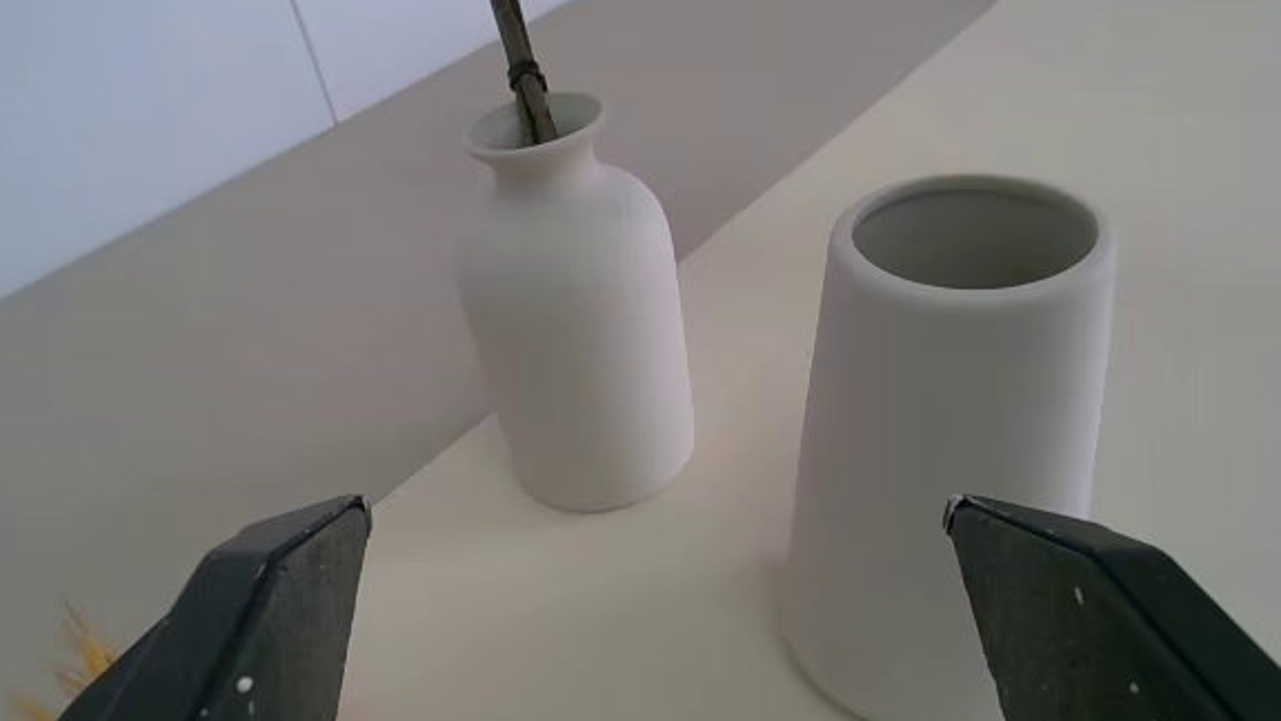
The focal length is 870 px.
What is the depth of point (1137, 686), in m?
0.069
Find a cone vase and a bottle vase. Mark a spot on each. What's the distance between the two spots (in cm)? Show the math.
Cone vase: pixel (950, 461), depth ≈ 18.9 cm
Bottle vase: pixel (574, 328), depth ≈ 28.2 cm
Difference across the image ≈ 9.3 cm
Depth difference = 28.2 - 18.9 = 9.3 cm
Total distance = √(difference across the image² + depth difference²) = √(9.3² + 9.3²) = 13.2 cm
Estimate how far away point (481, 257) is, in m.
0.281
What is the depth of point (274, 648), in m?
0.072
